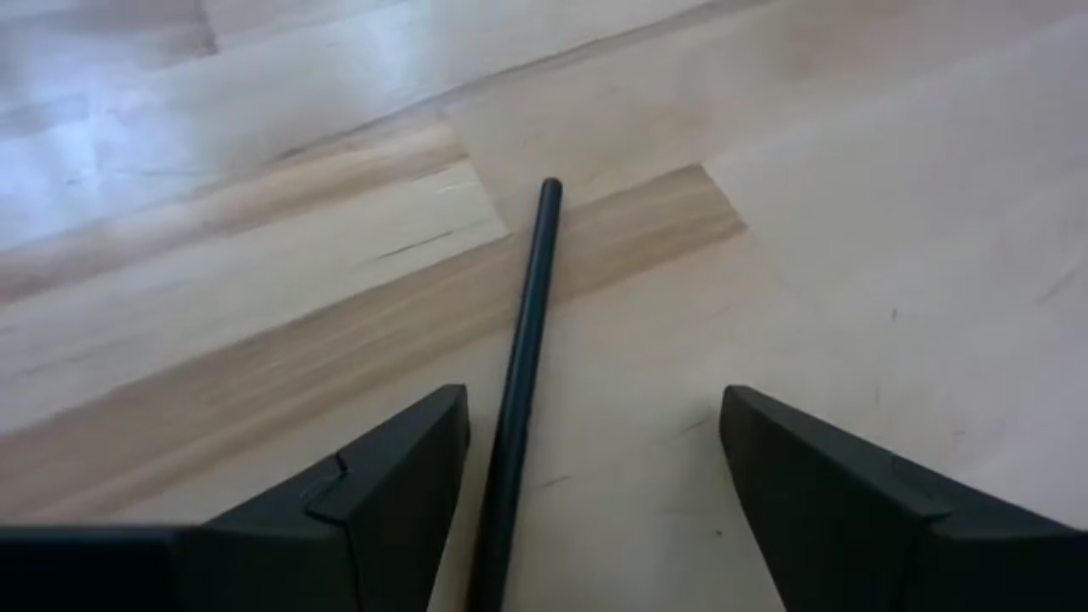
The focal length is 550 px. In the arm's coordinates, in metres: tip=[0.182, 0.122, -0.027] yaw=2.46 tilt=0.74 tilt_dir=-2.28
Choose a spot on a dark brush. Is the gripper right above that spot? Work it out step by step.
Dark brush: at (522, 368)
Where the gripper would land: (599, 408)
Error right in the picture ~ -0.015 m
Error up in the picture ~ 0.003 m
Picture right, in the arm's axes = (cos(yaw), sin(yaw)) = (cos(2.46), sin(2.46)) = (-0.777, 0.630)
Picture up, in the arm's axes = (-sin(yaw), cos(yaw)) = (-0.630, -0.777)
Move = error right * picture right + error up * picture up = -0.015 * (-0.777, 0.630) + 0.003 * (-0.630, -0.777) = (0.010, -0.012) m
New position = tip + move = (0.182, 0.122) + (0.010, -0.012) = (0.192, 0.110) m
Distance to move = sqrt(0.010**2 + (-0.012)**2) = 0.016 m
Lined up (within 0.02 m)? 0.016 < 0.02, so yes
